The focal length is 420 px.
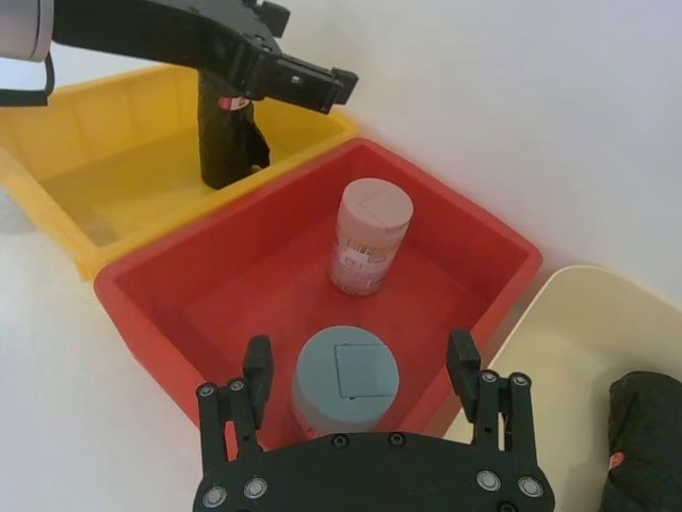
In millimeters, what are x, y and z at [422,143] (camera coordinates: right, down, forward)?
(68, -95, 355)

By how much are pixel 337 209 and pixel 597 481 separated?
0.916 ft

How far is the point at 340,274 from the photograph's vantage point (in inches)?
12.37

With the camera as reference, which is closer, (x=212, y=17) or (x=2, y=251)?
(x=212, y=17)

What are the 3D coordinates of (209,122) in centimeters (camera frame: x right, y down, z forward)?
(-10.4, -10.4, 32.5)

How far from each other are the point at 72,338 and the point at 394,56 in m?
0.31

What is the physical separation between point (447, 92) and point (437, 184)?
0.07 m

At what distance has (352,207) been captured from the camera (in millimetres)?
276

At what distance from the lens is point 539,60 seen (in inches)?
10.58

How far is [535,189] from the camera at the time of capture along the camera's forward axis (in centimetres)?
31.3

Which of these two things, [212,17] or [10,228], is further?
[10,228]

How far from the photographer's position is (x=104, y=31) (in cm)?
16.2

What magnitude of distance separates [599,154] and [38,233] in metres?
0.40

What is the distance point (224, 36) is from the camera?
0.603ft

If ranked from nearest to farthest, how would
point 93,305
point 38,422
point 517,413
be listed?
point 517,413 → point 38,422 → point 93,305

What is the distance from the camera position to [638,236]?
0.927ft

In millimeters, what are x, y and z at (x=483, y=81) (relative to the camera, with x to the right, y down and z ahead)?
(101, -125, 298)

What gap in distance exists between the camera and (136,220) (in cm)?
33.6

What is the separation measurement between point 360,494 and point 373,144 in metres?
0.30

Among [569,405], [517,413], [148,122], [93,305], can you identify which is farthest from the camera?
[148,122]

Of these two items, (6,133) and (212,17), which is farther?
(6,133)

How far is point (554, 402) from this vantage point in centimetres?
30.3

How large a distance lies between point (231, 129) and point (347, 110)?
11.5 centimetres
